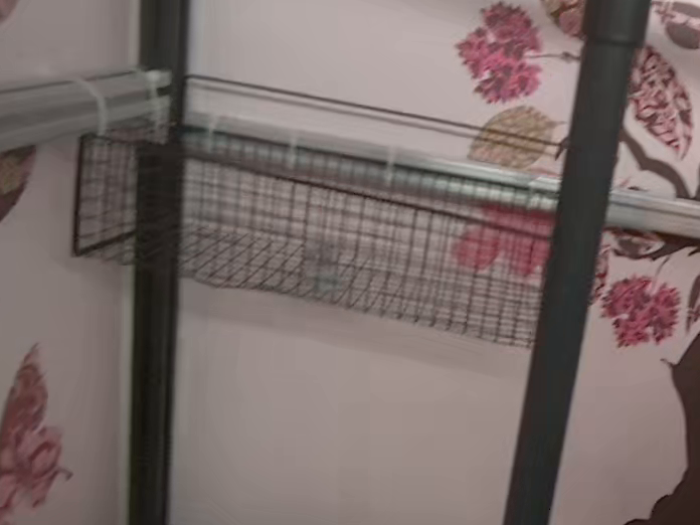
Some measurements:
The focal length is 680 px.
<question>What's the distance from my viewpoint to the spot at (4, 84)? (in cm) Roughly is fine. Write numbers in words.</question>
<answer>forty-nine centimetres</answer>
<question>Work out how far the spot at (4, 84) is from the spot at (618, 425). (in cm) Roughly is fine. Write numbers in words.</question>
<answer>sixty centimetres</answer>
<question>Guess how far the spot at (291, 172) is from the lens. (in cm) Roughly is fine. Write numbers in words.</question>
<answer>sixty-six centimetres</answer>
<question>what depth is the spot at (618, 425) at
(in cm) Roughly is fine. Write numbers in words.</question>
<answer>seventy centimetres</answer>
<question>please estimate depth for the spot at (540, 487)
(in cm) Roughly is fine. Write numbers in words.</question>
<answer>twenty-nine centimetres</answer>
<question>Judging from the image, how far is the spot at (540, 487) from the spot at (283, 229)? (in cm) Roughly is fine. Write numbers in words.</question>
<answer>forty-four centimetres</answer>
